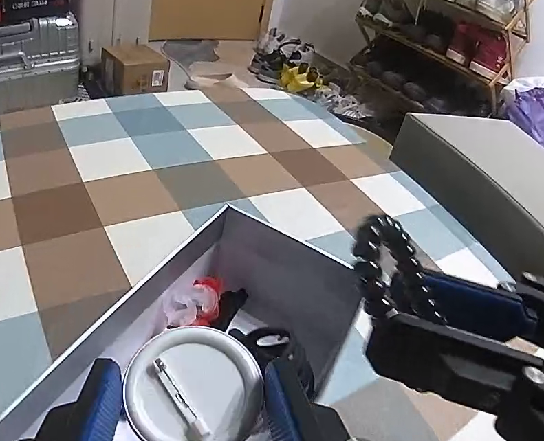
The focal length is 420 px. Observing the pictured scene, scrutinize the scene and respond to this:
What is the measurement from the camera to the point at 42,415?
0.14 m

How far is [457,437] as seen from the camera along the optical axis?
0.23 meters

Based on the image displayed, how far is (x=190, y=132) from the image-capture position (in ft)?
1.45

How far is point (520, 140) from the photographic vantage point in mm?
631

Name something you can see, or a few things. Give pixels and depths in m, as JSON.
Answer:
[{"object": "grey box", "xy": [282, 273], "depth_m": 0.252}, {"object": "round badge", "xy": [192, 396], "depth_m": 0.116}]

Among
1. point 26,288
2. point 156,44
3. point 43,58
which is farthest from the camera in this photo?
point 156,44

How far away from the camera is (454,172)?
478 mm

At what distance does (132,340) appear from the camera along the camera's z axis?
200mm

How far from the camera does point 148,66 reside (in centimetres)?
133.9

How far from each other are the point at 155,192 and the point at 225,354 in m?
0.24

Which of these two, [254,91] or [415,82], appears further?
[415,82]

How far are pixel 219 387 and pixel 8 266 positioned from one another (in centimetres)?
20.9

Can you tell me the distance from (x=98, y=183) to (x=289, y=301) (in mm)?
199

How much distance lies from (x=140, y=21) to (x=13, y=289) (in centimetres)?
153.1

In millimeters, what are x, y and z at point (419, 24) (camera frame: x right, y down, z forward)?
(587, -750, 1434)

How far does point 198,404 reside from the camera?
0.376 ft

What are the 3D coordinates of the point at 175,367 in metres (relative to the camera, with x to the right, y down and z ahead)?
(-0.029, 0.045, 0.121)
